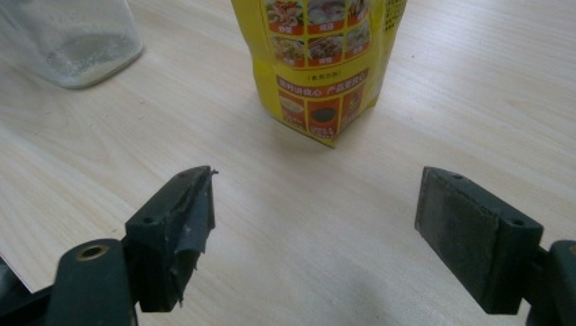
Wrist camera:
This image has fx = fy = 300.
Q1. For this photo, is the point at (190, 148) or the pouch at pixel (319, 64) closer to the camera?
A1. The pouch at pixel (319, 64)

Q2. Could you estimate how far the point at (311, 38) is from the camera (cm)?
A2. About 11.5 cm

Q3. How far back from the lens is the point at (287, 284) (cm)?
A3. About 12.3 cm

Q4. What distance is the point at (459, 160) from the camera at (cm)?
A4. About 15.6 cm

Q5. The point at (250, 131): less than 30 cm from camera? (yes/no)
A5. Yes

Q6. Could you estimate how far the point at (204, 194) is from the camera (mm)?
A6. About 85 mm

